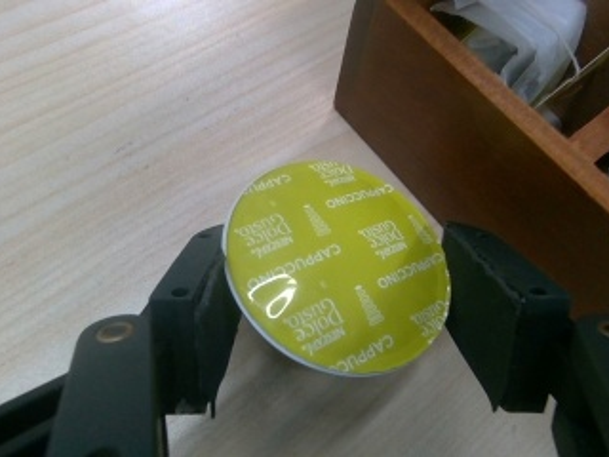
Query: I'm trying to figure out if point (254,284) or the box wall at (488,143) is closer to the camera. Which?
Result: point (254,284)
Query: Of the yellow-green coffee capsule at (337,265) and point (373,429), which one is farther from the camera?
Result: point (373,429)
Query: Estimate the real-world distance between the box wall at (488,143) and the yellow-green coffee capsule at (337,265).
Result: approximately 50 mm
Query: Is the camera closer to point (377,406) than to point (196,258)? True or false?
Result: false
